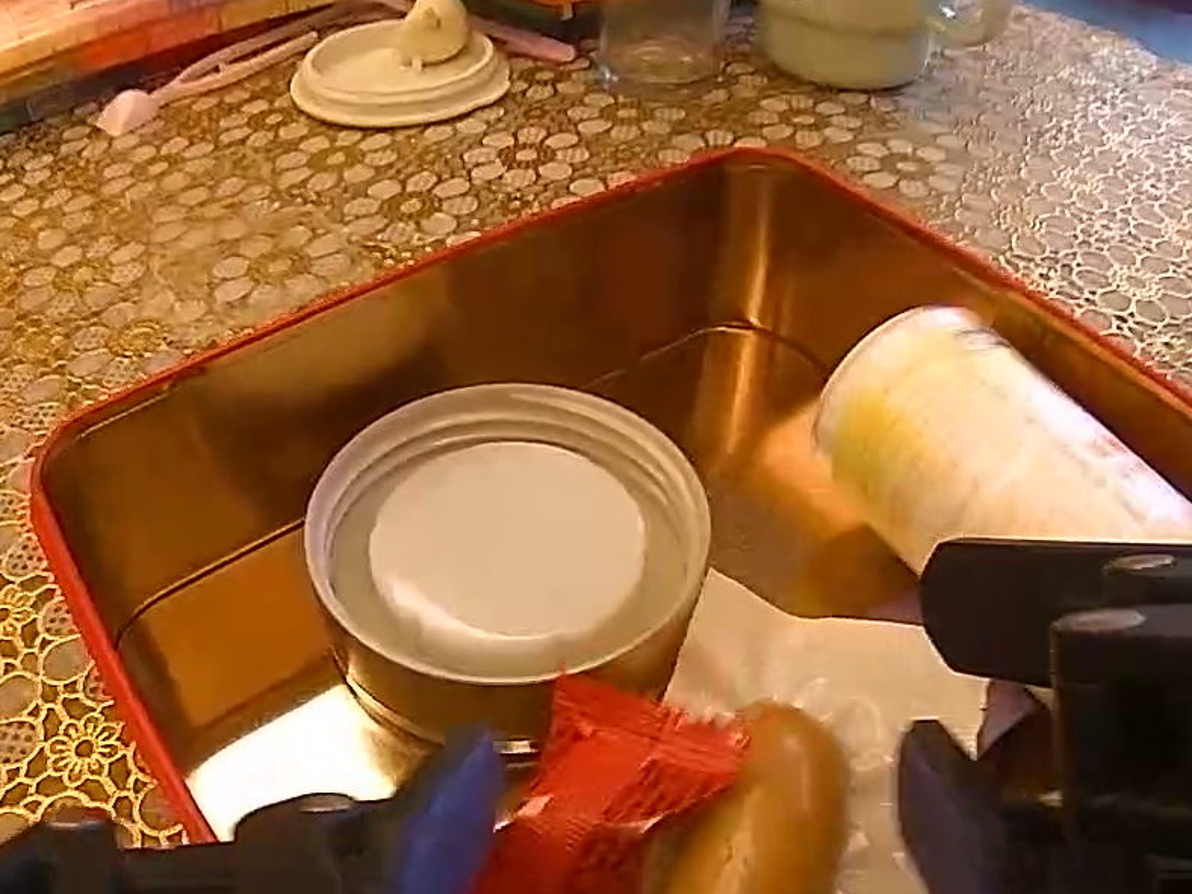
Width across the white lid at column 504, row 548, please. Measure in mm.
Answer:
52 mm
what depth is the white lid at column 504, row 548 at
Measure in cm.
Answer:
21.1 cm
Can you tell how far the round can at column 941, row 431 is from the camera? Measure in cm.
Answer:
20.4 cm
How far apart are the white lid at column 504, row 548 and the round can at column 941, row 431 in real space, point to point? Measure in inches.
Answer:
3.3 in
